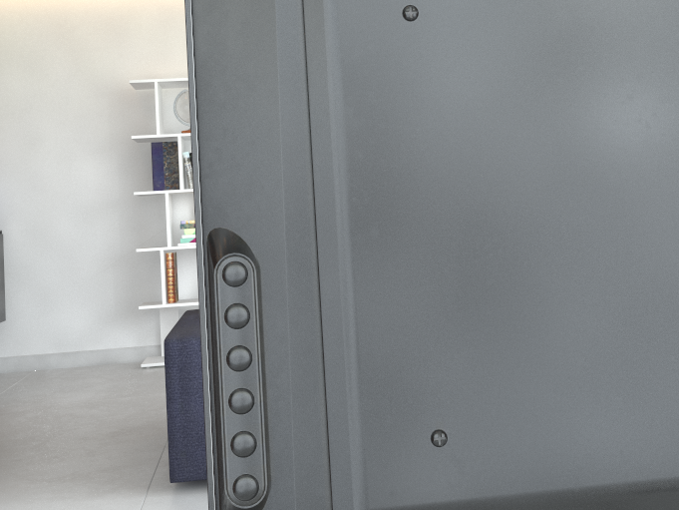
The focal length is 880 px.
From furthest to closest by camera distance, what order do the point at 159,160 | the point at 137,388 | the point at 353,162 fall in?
1. the point at 159,160
2. the point at 137,388
3. the point at 353,162

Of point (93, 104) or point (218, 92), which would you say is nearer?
point (218, 92)

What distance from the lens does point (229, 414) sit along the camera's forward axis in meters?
0.45

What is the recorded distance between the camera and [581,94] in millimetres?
449

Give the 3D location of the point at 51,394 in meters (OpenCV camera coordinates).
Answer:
(-1.57, 0.75, 4.97)

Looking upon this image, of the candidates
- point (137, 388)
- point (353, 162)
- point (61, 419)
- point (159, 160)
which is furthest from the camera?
point (159, 160)

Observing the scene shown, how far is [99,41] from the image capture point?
19.2 feet

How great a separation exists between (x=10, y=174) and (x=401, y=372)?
5837 mm

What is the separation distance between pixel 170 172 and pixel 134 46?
3.07 ft

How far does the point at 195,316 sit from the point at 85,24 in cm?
308

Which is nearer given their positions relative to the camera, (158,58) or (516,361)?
(516,361)

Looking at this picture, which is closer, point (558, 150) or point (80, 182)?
point (558, 150)

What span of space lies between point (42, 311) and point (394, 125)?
5.80m

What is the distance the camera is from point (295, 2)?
0.44 m

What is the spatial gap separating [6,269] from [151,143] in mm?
1259

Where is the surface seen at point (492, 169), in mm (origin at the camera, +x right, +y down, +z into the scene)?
(78, -44, 446)

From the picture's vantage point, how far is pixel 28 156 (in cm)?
583

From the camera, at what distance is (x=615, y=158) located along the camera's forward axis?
45 centimetres

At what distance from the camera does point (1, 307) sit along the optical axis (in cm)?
574

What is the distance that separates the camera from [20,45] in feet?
19.0

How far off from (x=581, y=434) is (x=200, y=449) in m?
2.68

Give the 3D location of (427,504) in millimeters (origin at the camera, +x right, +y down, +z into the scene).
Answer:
(43, 121, 449)

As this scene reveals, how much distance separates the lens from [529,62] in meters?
0.45
